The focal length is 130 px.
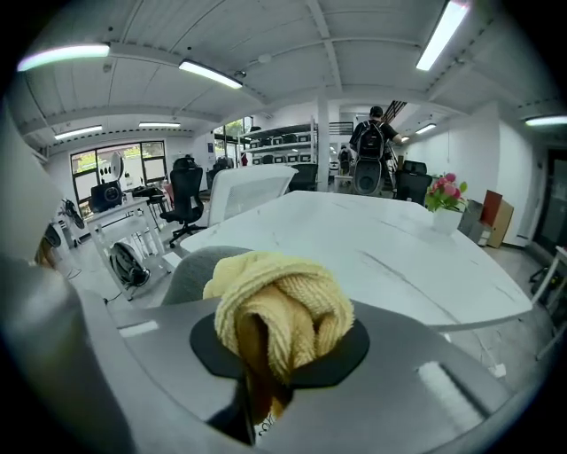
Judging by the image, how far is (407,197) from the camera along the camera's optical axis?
145.3 cm

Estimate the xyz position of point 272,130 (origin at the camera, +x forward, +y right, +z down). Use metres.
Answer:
(2.751, -0.264, -2.135)

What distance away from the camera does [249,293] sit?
67 millimetres

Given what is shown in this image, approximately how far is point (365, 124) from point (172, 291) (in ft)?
6.812

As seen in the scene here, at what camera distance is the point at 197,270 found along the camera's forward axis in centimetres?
15.7

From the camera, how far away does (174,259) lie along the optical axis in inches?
17.57

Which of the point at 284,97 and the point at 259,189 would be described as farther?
the point at 284,97

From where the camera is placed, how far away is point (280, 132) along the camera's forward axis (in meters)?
2.874

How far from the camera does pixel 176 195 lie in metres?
1.384

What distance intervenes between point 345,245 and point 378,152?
5.341ft

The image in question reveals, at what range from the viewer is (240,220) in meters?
0.361

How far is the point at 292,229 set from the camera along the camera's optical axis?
303mm

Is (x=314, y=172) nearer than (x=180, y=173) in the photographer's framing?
No

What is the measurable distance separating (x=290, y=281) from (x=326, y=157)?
11.065 feet

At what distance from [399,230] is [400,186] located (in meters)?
1.884

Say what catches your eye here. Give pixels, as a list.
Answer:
- cloth (279, 307)

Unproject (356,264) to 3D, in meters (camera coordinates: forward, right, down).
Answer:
(0.179, 0.108, 0.063)

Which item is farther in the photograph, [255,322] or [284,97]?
[284,97]
